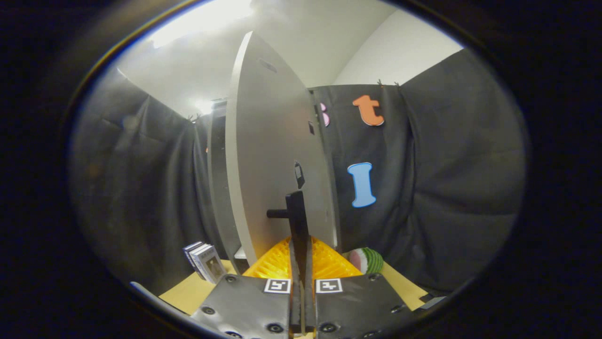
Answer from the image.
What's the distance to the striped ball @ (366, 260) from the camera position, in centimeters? 56.5 centimeters
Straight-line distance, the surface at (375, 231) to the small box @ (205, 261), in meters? 0.991 meters
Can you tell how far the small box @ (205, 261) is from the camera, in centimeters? 51.1 centimeters
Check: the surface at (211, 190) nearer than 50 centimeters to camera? yes
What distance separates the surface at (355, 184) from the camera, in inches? 34.1 inches
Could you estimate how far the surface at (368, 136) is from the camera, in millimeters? 862 millimeters
